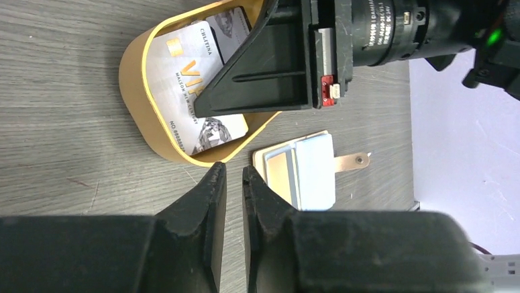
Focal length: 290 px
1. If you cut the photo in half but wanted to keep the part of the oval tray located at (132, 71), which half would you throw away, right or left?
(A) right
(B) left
A
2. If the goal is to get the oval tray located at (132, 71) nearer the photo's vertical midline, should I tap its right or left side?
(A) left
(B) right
A
